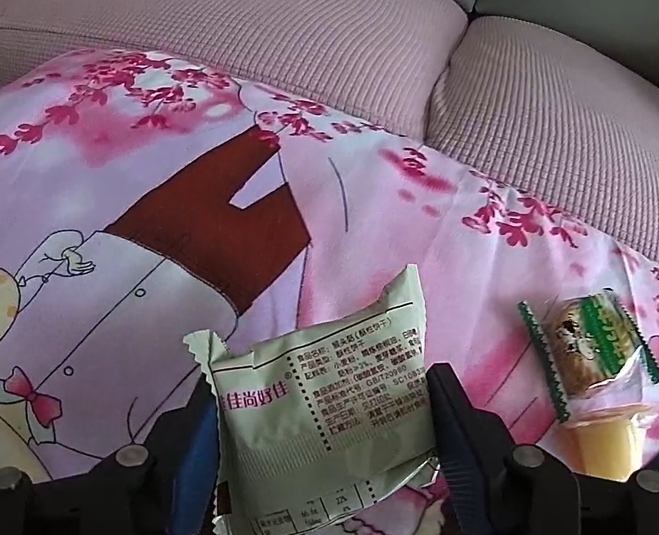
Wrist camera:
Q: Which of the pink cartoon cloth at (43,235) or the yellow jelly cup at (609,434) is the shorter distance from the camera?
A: In the comparison between the pink cartoon cloth at (43,235) and the yellow jelly cup at (609,434), the closer to the camera is the yellow jelly cup.
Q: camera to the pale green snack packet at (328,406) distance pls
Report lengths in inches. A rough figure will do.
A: Looking through the camera, the pale green snack packet at (328,406) is about 4 in away.
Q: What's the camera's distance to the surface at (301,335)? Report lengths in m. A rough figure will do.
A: The distance between the lens and the surface at (301,335) is 0.11 m.
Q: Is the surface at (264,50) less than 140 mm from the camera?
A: no
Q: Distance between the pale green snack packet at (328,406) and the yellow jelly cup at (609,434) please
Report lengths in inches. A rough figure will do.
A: The distance separating the pale green snack packet at (328,406) and the yellow jelly cup at (609,434) is roughly 5 in.
